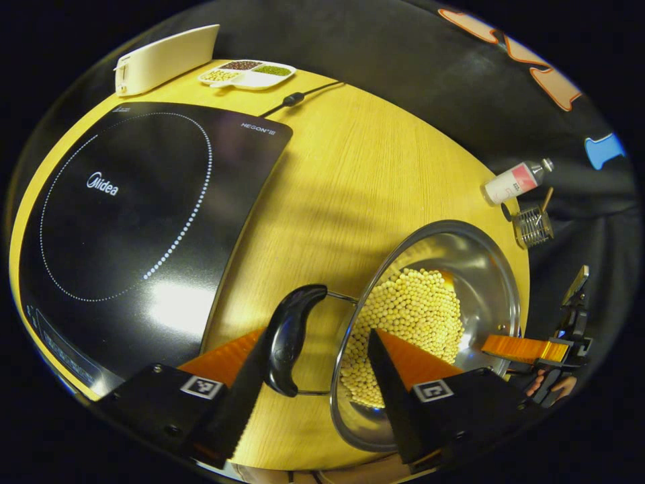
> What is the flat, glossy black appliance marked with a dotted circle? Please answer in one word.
Cooktop
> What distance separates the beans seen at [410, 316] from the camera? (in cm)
19.8 cm
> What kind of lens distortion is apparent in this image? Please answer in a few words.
Fisheye distortion with dark corners.
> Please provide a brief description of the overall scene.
A yellow wooden table holds a black Midea cooktop on the left and a steel pot of pale, round beans on the right. A small divided dish of beans and a white object stand near the far edge, and a bottle with a pink and white label is at the right. Black gripper jaws with orange tips extend into view from the bottom, and dark fabric surrounds the table.
